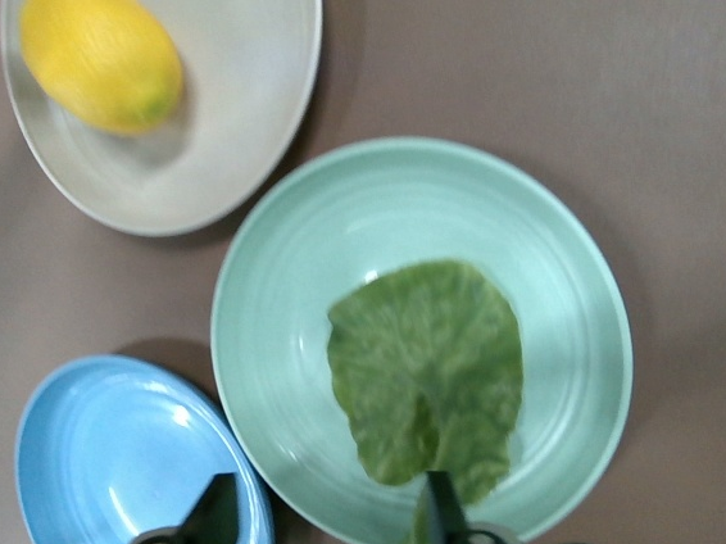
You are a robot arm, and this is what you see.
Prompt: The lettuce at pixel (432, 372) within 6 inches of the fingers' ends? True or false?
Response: True

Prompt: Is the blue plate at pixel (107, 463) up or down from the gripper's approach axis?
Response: Down

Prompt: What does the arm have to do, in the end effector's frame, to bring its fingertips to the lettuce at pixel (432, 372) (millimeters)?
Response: Right 43 millimeters, up 23 millimeters, forward 69 millimeters

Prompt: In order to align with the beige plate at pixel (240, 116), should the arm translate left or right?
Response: Left

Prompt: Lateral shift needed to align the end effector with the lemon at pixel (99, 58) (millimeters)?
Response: Left 107 millimeters

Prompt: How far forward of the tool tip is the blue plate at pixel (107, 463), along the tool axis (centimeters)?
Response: 16.0 centimeters

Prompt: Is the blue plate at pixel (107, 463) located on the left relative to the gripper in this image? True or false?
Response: True

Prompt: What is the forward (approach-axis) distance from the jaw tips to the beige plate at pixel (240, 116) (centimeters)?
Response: 11.1 centimeters

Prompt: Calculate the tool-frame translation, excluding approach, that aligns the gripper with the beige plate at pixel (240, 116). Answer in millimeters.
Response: Left 53 millimeters, up 149 millimeters

